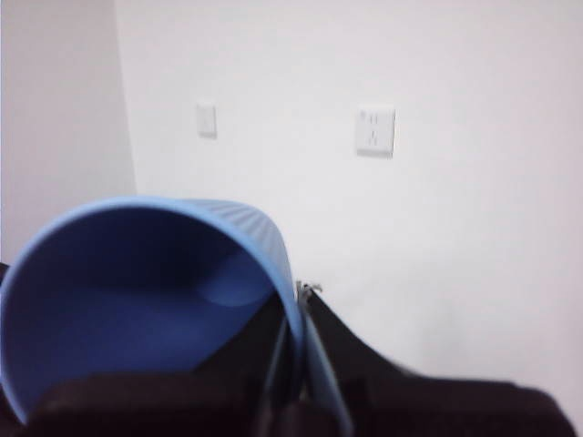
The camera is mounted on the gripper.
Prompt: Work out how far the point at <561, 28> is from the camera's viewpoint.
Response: 61.6 cm

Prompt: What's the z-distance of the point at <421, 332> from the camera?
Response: 87.3 cm

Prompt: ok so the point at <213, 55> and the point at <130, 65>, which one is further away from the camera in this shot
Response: The point at <130, 65>

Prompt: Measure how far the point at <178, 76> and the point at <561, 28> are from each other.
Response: 92.4 cm

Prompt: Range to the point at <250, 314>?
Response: 20.6 cm

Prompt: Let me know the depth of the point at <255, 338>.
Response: 9.5 cm

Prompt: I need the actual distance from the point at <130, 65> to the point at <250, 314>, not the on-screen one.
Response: 131.2 cm

